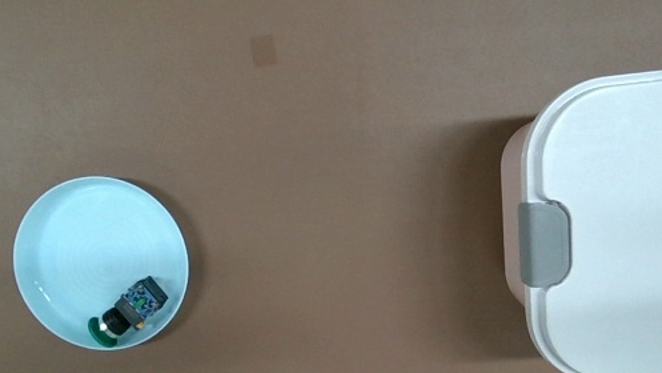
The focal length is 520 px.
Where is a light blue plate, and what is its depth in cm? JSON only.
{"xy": [95, 235], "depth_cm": 55.1}
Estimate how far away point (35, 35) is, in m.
0.525
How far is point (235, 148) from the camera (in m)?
0.536
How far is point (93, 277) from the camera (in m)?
0.558
